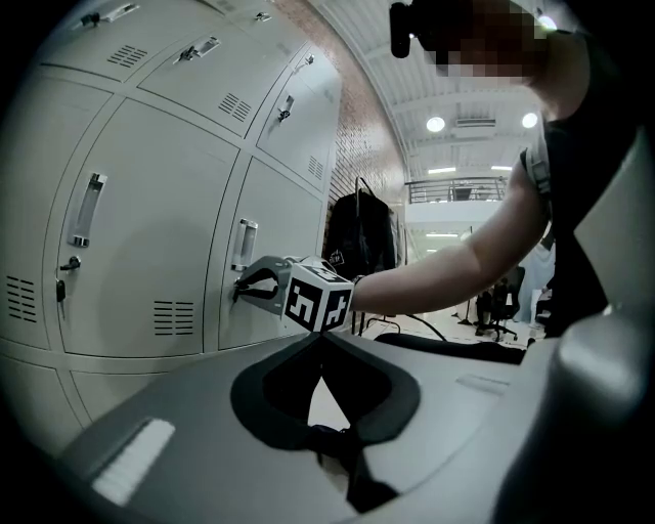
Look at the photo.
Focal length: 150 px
Q1. Find a handle and give the pixel. If it isn't there, say "not visible".
A1. (243, 246)

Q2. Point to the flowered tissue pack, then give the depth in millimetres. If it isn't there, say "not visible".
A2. not visible

Q3. Does the camera see the door at (277, 225) from a shorter distance than the spot at pixel (190, 323)? (yes/no)
If it isn't there, say "not visible".
A3. no

Q4. Where in the image do you see the dark coat rack, and how far from the camera (in millimetres)? If it isn't there, say "not visible".
A4. (358, 231), 994 millimeters

